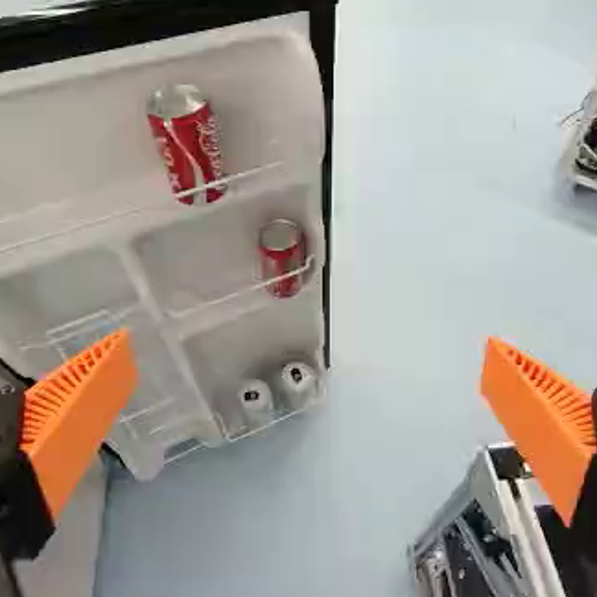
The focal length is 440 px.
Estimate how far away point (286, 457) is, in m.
0.850
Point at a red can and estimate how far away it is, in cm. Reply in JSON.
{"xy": [183, 126], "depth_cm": 39.4}
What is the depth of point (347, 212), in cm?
131.4
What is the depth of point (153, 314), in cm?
54.3
